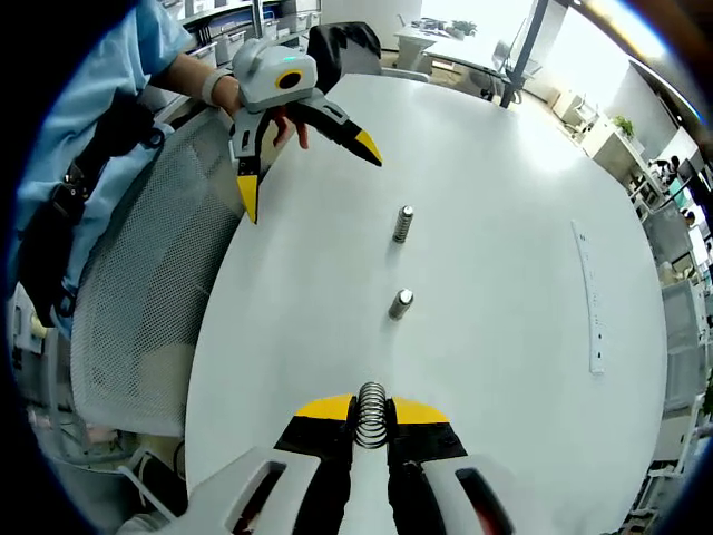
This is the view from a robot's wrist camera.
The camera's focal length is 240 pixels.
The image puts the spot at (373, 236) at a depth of 29.3 centimetres.
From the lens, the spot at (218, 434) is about 19.8 centimetres away.
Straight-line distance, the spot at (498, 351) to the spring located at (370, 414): 21.8 centimetres.
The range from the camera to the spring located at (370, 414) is 9.9 centimetres.
